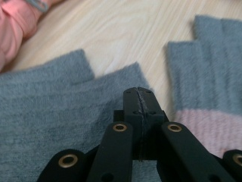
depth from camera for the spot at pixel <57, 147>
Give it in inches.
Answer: approximately 3.6 inches
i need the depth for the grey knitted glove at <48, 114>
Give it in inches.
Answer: approximately 4.0 inches
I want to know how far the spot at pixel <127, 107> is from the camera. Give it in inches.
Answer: approximately 3.3 inches
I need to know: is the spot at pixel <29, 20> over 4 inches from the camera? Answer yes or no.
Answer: yes
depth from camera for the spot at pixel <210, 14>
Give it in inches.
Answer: approximately 6.6 inches
